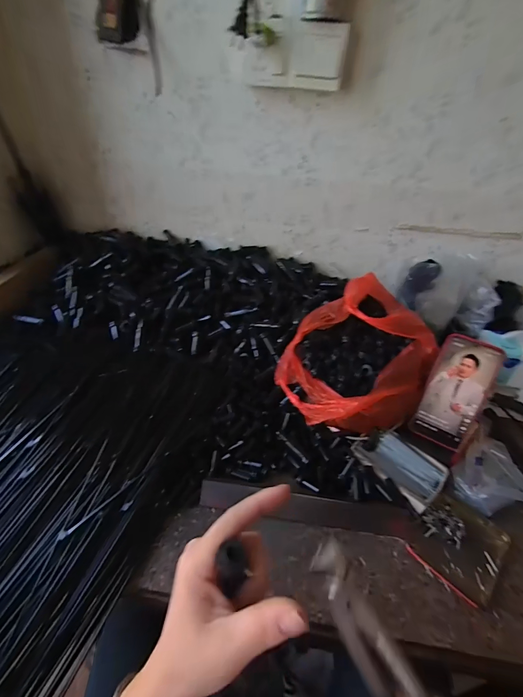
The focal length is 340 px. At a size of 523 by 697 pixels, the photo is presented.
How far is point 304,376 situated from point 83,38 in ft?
2.332

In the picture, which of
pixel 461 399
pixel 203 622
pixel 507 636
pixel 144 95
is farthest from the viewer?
pixel 144 95

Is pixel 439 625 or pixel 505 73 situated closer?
pixel 439 625

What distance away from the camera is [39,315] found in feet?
2.214

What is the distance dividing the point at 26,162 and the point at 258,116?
0.493 meters

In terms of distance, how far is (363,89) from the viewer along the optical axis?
23.76 inches

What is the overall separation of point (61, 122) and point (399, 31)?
66.0 centimetres

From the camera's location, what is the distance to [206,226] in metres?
0.795

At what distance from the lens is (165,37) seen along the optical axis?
0.587 m

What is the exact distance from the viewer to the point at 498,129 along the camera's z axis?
595mm

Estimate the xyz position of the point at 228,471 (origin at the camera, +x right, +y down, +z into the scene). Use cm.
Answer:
(-5.0, 18.5, 50.9)

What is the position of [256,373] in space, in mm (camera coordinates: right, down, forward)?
(-9, 44, 595)

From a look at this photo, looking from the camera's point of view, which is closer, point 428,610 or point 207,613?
point 207,613

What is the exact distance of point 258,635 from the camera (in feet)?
0.589

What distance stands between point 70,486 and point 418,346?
21.12 inches

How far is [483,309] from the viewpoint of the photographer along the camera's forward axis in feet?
2.276

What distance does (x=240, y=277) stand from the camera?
74.2cm

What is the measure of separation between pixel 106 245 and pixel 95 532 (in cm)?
59.6

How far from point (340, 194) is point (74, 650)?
32.65 inches

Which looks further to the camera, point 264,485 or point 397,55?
point 397,55

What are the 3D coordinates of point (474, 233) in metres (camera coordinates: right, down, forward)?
(0.472, -0.255, 0.745)

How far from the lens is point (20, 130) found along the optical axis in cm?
67.4

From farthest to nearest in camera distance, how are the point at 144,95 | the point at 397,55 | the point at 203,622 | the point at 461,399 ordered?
1. the point at 144,95
2. the point at 397,55
3. the point at 461,399
4. the point at 203,622
